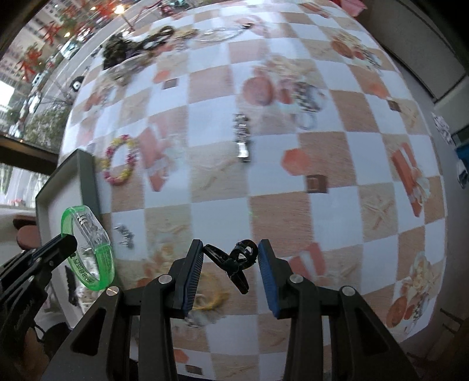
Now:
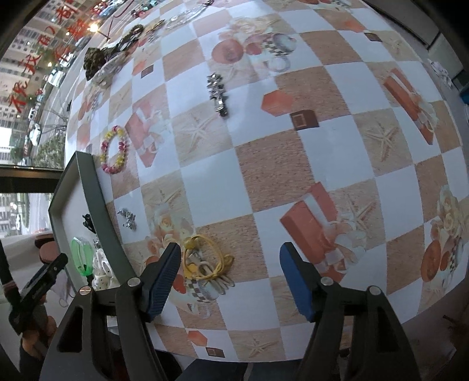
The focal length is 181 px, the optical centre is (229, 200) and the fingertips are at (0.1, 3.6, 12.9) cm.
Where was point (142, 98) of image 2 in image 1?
[160, 114]
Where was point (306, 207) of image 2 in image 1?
[301, 262]
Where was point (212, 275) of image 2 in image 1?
[207, 306]
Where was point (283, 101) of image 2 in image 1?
[302, 161]
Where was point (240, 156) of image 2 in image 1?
[252, 206]
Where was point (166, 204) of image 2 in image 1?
[169, 233]
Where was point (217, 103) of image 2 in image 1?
[240, 148]
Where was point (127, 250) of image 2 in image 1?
[119, 265]
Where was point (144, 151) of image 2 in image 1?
[154, 173]
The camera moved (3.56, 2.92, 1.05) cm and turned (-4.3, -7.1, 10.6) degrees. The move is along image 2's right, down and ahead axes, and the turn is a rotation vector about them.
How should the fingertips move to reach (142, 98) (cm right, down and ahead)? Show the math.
Same point in image 1: (160, 114)
Lens distortion: too large to triangulate
Estimated depth ≈ 21.2 cm
Right of the camera ≈ -12.8 cm
Down from the camera ≈ -14.9 cm
From the fingertips = (right, down, depth) − fingertips = (-12.8, -14.9, 21.2) − (0.1, 3.6, 12.9) = (-12.9, -18.5, 8.3) cm
Would closing now pinch that exact spot? no
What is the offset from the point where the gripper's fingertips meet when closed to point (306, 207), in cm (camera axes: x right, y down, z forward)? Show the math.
Same point in image 1: (301, 262)
Lens distortion: too large to triangulate
Estimated depth ≈ 15.4 cm
Right of the camera ≈ 7.0 cm
Down from the camera ≈ 0.7 cm
From the fingertips = (right, down, depth) − fingertips = (7.0, 0.7, 15.4) − (0.1, 3.6, 12.9) = (6.9, -2.9, 2.5) cm
Would closing now pinch that exact spot? no
